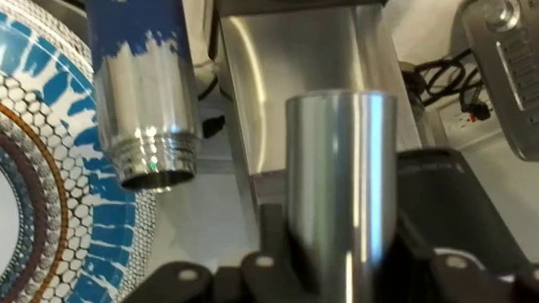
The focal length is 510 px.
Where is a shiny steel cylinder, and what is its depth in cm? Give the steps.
Position in the image: (340, 122)
Opposite edges: (288, 220), (395, 220)
Apparent span = 395 - 288 = 107 px
Real span ≈ 2.9 cm
Distance from the camera = focal length × real span / apparent span = 510 × 2.9 / 107 = 13.8 cm
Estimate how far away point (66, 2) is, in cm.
45.5
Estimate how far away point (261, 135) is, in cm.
45.0
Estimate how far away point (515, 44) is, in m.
0.537
